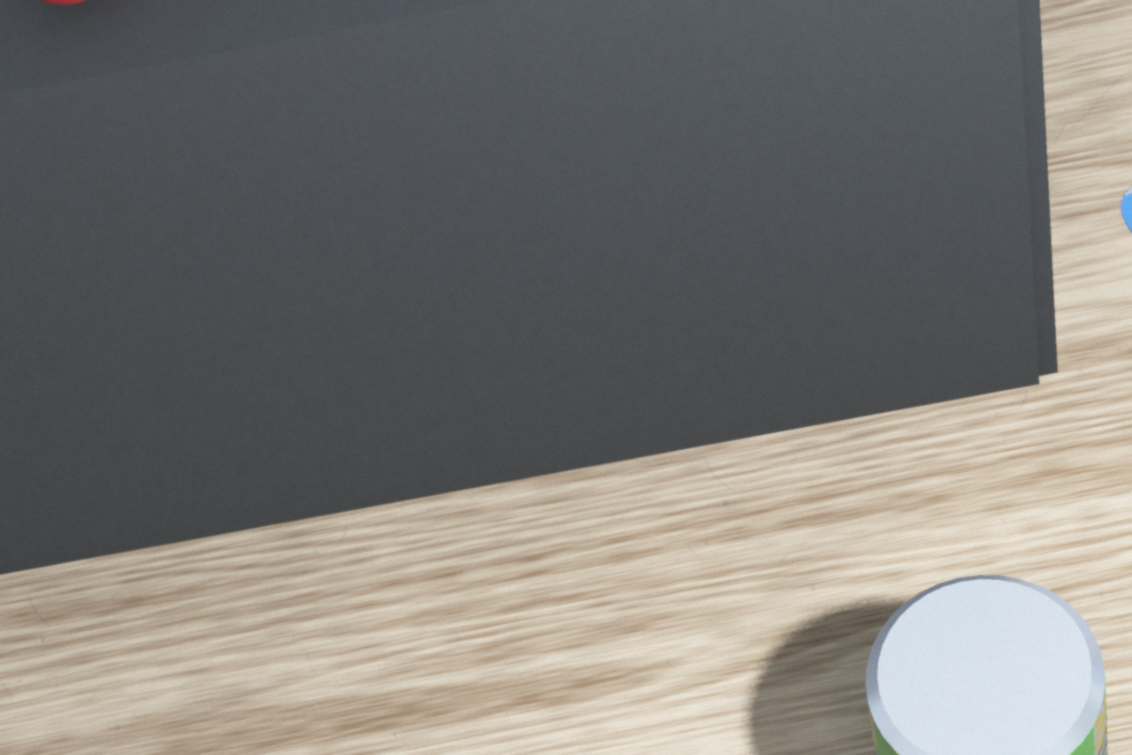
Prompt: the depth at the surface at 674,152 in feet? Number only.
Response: 3.9

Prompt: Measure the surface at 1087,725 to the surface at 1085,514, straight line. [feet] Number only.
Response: 0.6

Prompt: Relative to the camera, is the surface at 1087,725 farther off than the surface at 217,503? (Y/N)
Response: N

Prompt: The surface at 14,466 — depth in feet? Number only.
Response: 4.3

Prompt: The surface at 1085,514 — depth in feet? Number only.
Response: 4.3

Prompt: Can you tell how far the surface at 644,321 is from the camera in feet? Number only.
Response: 4.2

